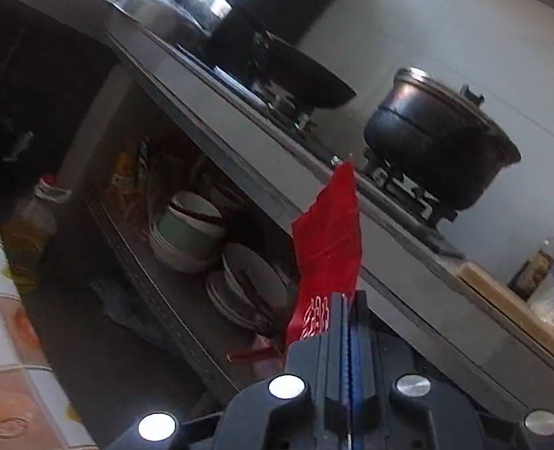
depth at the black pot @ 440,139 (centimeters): 65
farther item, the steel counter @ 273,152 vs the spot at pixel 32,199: spot at pixel 32,199
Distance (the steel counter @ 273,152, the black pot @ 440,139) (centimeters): 29
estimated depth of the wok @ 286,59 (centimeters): 85
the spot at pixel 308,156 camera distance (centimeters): 60
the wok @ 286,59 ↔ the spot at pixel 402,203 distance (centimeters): 40
